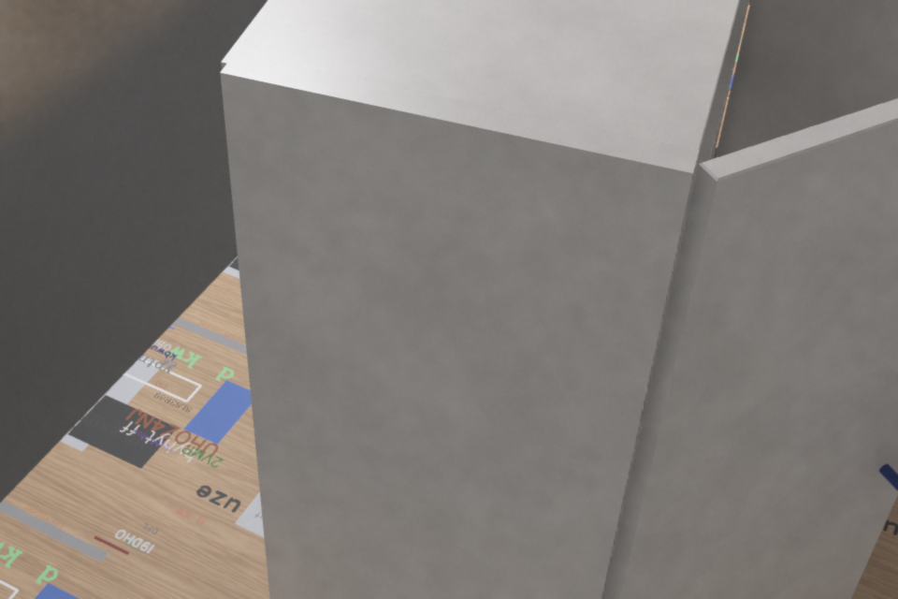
Can you tell how far the spot at (412, 432) is from the camera (centimeters)? Tell me briefly.
It's 76.0 centimeters away.
More than 240 centimeters between the camera and the spot at (850, 591)?
no
So which is further, the spot at (560, 212) or the spot at (42, 133)? Tell me briefly.
Looks like the spot at (42, 133).
How far off is the spot at (325, 553) from whoever took this picture (centimeters)? Tell me briefly.
I'd say 87.1 centimeters.
How far is the spot at (843, 304) from where the picture was taken (centimeters)? Tell me briefly.
70.7 centimeters or so.
Tell me how far it is between the spot at (325, 553) and the spot at (530, 285). (in centimeters) Tell me briefly.
roughly 30.2 centimeters
